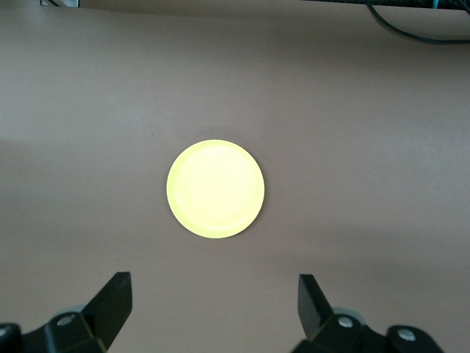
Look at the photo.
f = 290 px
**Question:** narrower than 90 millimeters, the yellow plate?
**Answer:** no

